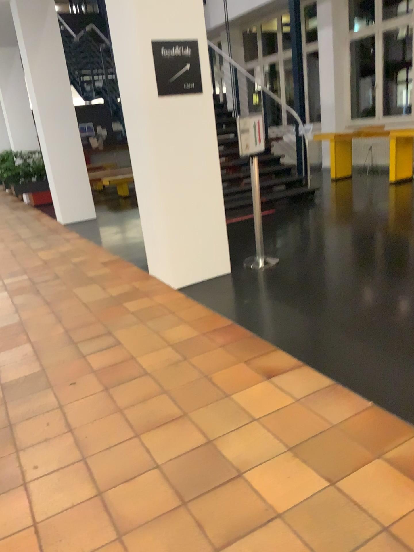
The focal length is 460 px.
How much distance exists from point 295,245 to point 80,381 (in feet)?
8.03

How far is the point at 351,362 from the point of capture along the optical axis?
2514mm

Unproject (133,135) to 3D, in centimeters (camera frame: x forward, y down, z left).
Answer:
(373, -110, 59)

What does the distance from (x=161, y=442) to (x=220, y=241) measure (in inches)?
92.6

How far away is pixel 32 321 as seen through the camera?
143 inches

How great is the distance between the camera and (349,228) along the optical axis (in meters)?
4.63

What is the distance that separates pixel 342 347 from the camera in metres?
2.69

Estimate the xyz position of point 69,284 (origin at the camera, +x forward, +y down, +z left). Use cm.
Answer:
(439, 14, 132)

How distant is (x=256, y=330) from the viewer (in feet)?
10.1

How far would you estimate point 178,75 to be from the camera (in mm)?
3604

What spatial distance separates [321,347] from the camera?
2730 mm

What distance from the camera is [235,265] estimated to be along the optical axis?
162 inches

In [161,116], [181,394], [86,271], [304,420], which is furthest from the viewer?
[86,271]

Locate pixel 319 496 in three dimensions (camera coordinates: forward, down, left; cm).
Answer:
(167, 83, -41)

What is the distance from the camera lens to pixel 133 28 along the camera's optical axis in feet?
11.4

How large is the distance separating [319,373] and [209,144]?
2.19 meters

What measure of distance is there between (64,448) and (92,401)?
1.19 feet

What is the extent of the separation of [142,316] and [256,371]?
46.8 inches

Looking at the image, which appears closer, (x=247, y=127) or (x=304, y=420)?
(x=304, y=420)

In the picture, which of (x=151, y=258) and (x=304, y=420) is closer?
(x=304, y=420)

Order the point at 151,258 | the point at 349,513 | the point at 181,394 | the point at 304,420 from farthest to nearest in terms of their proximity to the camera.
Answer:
the point at 151,258, the point at 181,394, the point at 304,420, the point at 349,513

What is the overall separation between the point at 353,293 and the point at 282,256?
35.3 inches

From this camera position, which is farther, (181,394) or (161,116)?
(161,116)
